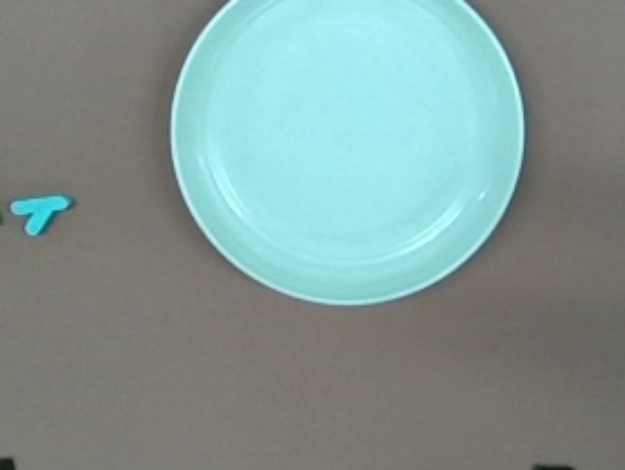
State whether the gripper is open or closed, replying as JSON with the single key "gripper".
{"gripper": "open"}
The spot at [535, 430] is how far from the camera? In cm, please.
56.0
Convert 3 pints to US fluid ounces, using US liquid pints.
48 US fluid ounces
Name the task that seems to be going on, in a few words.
Possibly putting the blue piece on the plate
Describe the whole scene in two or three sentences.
A round, pale turquoise plate lies on a plain grey-brown surface, with its top edge cut off by the frame. To its left is a small bright blue piece shaped like a letter T or Y. Small dark shapes show at the bottom corners and at the left edge of the photo.
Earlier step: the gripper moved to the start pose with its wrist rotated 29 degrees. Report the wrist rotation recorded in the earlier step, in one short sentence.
The wrist was rotated 29 degrees.
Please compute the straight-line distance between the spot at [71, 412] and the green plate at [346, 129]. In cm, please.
25.9
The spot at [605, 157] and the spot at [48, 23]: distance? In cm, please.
33.5
